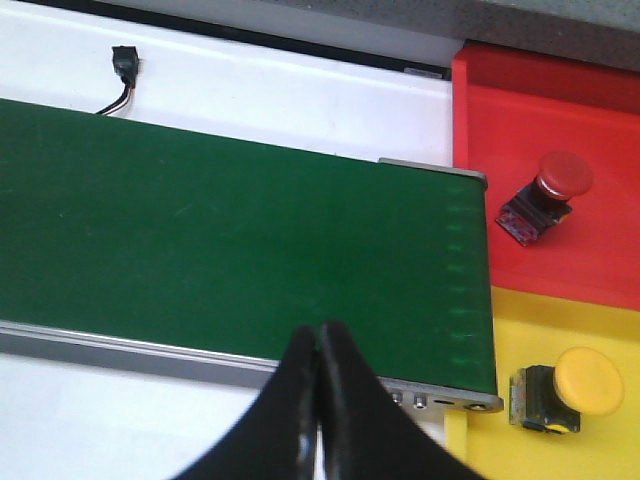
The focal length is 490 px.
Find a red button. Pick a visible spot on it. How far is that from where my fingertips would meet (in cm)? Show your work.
Where the fingertips would meet: at (329, 363), depth ≈ 11.7 cm
Red button: at (565, 177), depth ≈ 34.7 cm
Forward = object depth - fingertip depth = 34.7 - 11.7 = 23.0 cm
Right of the fingertips ≈ 17.1 cm
Down from the fingertips ≈ -6.7 cm
Total distance = √(forward² + right² + down²) = √(23.0² + 17.1² + (-6.7)²) = 29.4 cm
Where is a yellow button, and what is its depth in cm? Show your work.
Pixel: (587, 380)
Opposite edges: (554, 381), (621, 381)
Span in the image = 621 - 554 = 67 px
True span ≈ 3.7 cm
Distance = focal length × true span / span in the image = 490 × 3.7 / 67 = 27.1 cm
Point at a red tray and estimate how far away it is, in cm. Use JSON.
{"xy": [525, 105], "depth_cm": 48.7}
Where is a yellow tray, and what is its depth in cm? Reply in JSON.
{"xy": [536, 325], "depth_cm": 36.8}
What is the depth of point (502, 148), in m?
0.457
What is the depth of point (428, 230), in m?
0.321
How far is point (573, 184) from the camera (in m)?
0.345
